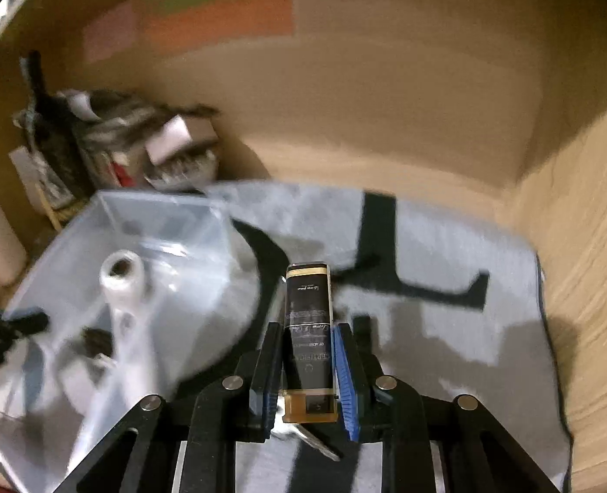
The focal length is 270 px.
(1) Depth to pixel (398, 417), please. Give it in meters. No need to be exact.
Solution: around 0.06 m
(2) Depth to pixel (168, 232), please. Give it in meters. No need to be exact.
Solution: around 0.24 m
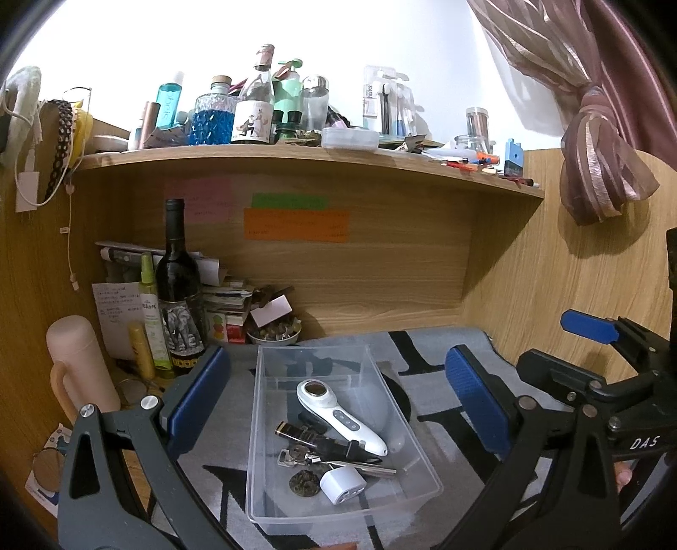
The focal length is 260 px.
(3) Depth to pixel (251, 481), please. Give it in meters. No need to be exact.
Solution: around 0.16 m
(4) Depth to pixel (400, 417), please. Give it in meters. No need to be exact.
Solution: around 0.24 m
